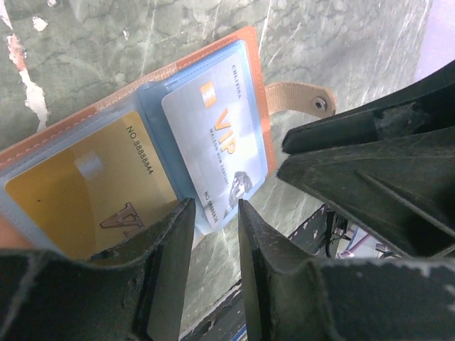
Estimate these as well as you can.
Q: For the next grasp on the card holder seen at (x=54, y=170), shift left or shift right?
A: left
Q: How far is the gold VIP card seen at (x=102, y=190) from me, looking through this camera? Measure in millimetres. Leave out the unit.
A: 113
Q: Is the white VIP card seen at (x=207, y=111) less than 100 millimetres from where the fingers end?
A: Yes
